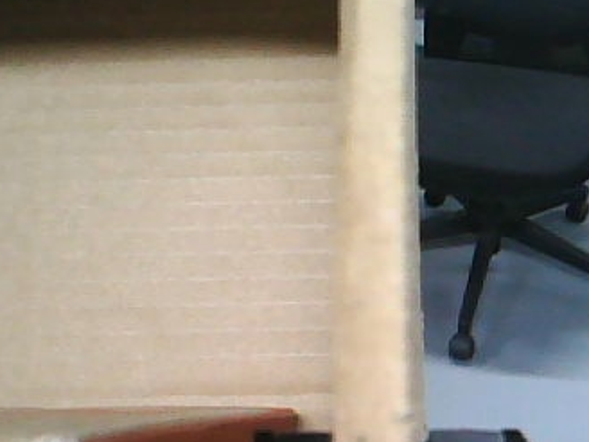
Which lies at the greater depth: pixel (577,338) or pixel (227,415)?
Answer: pixel (577,338)
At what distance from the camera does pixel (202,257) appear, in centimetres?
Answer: 28.5
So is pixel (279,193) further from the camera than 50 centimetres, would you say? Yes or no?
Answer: No.
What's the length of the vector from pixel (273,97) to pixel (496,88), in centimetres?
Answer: 127.6
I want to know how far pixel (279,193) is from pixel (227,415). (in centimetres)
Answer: 8.9
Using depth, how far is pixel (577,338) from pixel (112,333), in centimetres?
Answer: 139.4
